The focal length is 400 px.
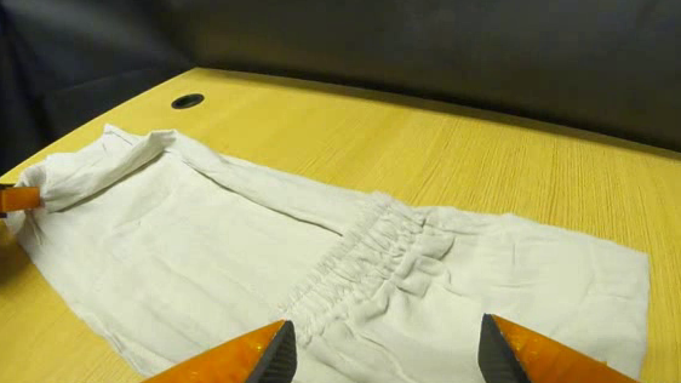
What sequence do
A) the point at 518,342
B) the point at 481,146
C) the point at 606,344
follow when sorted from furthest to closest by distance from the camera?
the point at 481,146, the point at 606,344, the point at 518,342

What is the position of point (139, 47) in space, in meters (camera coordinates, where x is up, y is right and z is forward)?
(0.347, -0.457, 0.726)

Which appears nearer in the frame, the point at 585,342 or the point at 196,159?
the point at 585,342

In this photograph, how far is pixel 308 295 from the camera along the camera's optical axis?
9.45 inches

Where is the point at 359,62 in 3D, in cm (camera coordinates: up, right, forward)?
(20.7, 2.4, 52.2)

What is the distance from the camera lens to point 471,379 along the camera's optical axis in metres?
0.184

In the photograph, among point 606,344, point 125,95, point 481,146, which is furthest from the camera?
point 125,95

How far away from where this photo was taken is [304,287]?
0.243 m

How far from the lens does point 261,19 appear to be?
54.3 cm

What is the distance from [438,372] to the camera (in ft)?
0.632

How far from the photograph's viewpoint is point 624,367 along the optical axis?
0.164 m

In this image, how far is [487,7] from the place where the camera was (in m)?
0.379

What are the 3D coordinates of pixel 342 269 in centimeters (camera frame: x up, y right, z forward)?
(-5.8, 0.0, 24.7)

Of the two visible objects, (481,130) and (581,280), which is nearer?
(581,280)

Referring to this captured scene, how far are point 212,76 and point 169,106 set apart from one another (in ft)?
0.437

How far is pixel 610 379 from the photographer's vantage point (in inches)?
3.22

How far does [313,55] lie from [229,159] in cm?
24.3

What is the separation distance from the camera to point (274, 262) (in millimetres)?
300

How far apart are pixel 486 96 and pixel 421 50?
4.34 inches

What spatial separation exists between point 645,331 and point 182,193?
426 mm

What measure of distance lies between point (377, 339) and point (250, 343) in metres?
0.106

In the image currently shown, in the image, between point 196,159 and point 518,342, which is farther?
point 196,159

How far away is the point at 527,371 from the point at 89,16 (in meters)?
1.034
